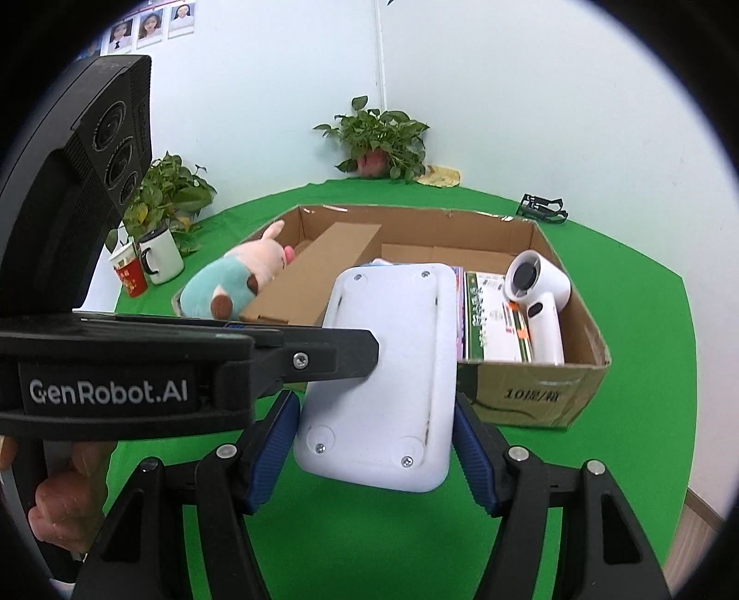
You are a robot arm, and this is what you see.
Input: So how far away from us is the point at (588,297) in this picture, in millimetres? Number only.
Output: 349
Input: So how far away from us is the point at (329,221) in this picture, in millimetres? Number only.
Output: 501
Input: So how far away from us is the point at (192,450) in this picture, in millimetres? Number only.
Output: 197
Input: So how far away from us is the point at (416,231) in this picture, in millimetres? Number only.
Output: 466
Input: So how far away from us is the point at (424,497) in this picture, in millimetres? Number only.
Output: 167
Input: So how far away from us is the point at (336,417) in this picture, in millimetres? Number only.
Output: 106
